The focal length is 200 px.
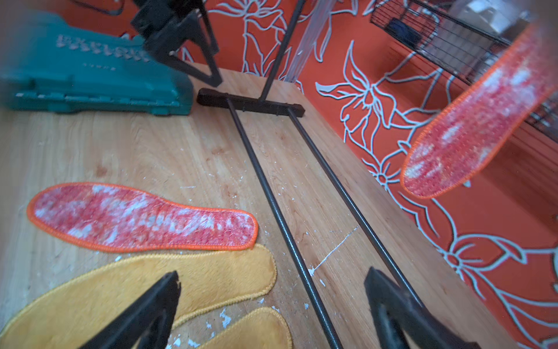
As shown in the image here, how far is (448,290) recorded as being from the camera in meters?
0.393

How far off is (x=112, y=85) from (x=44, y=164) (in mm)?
129

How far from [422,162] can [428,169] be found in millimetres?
11

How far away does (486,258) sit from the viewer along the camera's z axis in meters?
0.427

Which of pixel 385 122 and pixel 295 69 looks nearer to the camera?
pixel 385 122

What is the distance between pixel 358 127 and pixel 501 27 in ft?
1.201

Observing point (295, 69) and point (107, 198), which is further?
point (295, 69)

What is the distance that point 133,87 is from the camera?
0.997 feet

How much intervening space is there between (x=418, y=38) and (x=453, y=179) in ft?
0.975

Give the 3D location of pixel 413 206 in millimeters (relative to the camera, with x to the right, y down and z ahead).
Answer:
(378, 91, 526)

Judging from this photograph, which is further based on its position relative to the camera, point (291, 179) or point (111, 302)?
point (291, 179)

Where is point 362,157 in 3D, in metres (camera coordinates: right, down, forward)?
(0.286, -0.038, 0.624)

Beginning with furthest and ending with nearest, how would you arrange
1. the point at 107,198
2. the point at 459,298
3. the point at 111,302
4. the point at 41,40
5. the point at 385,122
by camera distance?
1. the point at 385,122
2. the point at 459,298
3. the point at 41,40
4. the point at 107,198
5. the point at 111,302

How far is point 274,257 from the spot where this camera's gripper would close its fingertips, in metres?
0.199

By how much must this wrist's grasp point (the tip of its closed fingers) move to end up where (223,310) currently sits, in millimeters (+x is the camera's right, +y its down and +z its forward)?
(-55, 94, 121)

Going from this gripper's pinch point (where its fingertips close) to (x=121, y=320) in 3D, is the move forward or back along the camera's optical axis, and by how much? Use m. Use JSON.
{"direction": "back", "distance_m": 0.029}

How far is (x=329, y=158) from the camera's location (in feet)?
1.726

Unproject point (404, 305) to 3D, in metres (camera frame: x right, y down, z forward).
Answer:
(0.048, 0.046, 0.072)

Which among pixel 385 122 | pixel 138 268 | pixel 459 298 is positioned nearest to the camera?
pixel 138 268

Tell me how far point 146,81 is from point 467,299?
2.370ft

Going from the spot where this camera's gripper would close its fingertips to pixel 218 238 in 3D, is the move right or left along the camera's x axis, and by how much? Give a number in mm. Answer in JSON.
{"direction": "left", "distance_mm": 72}

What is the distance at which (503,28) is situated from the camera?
0.876 feet

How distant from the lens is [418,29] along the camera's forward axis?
38.2 centimetres

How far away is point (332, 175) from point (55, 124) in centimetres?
48.0

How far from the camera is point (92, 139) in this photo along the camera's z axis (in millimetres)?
273

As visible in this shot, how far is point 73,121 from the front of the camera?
0.276 metres

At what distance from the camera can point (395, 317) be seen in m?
0.078
